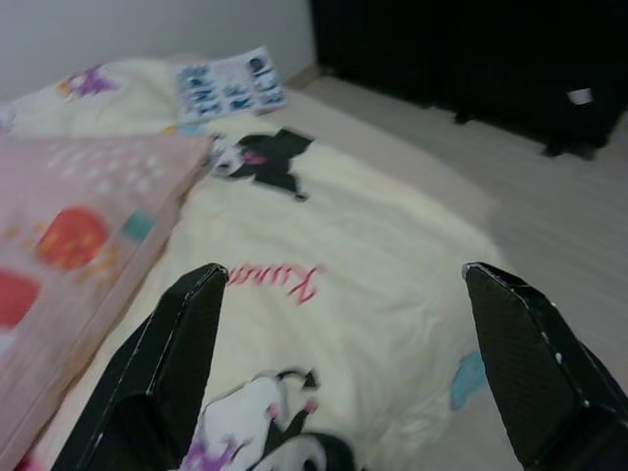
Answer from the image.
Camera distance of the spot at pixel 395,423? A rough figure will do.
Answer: Around 0.45 meters.
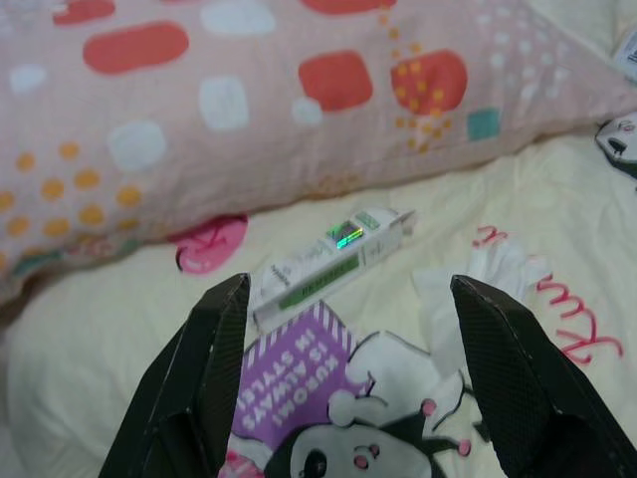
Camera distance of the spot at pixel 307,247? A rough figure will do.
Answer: Around 0.32 meters.
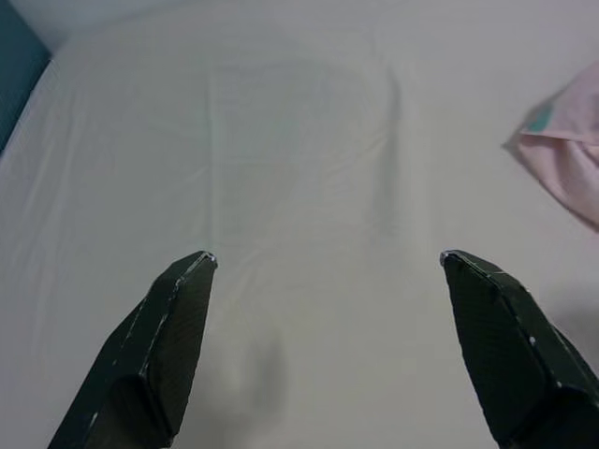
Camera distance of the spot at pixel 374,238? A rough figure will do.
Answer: Around 0.38 meters.
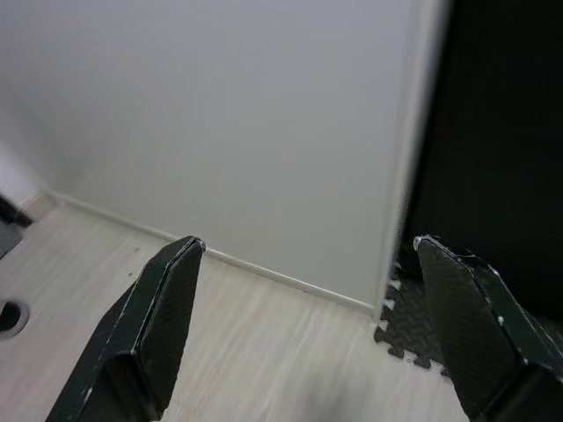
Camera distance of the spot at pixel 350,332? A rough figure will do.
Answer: Around 0.84 meters.
